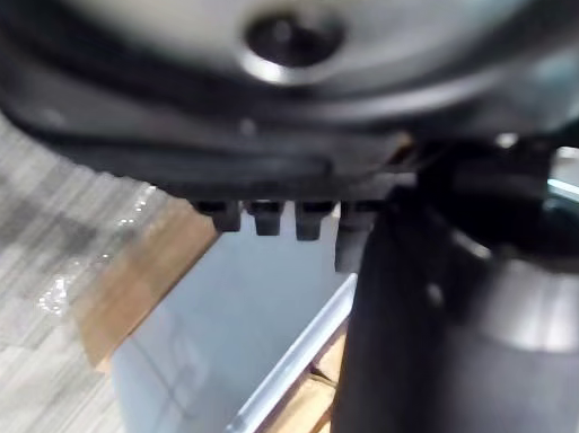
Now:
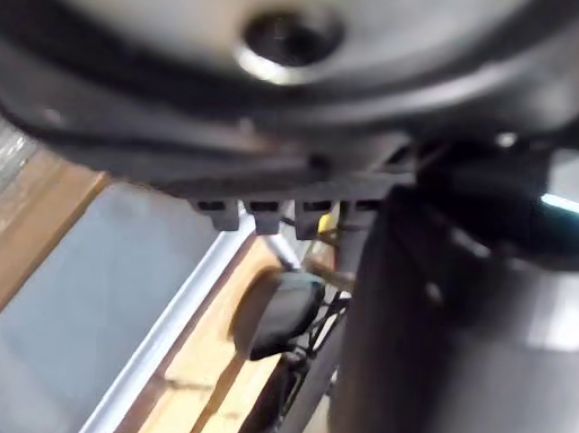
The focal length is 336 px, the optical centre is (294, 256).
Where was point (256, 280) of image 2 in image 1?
hidden
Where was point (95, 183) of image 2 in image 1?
hidden
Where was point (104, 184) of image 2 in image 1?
hidden
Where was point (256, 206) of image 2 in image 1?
on the gripper
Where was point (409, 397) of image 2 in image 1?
on the gripper
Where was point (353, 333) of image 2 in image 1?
on the gripper
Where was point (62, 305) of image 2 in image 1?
[226, 291]
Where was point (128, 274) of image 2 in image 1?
[285, 272]
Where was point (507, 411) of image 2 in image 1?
moved
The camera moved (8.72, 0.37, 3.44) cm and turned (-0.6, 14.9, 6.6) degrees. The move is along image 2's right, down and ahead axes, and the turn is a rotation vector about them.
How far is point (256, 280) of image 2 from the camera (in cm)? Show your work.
In image 1: hidden, so can't triangulate
Estimated depth ≈ 52.5 cm
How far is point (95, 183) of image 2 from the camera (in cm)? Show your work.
In image 1: hidden, so can't triangulate
Estimated depth ≈ 56.2 cm
